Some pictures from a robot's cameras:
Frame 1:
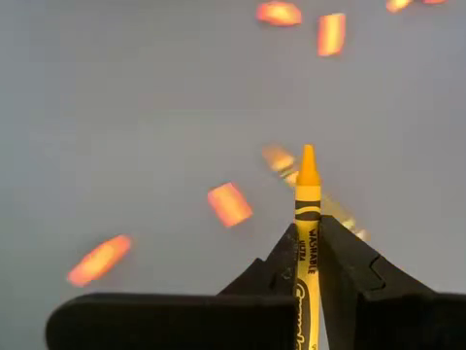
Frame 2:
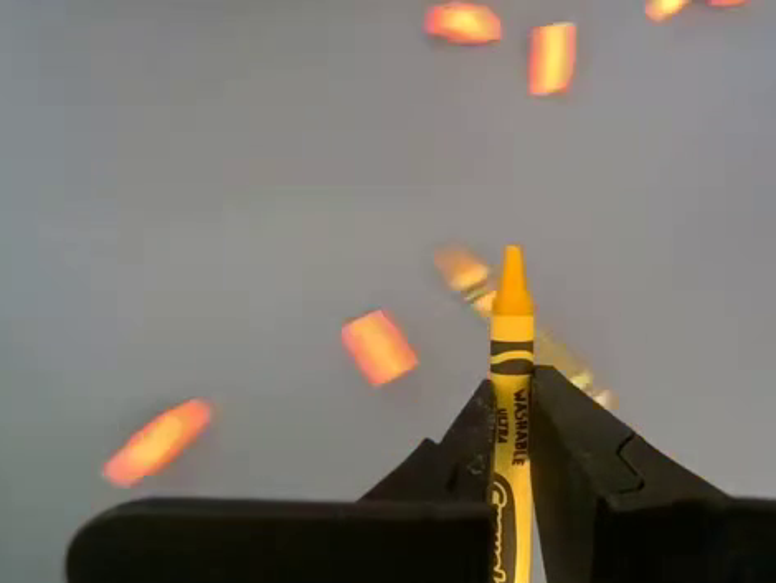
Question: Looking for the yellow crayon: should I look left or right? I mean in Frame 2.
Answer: Right

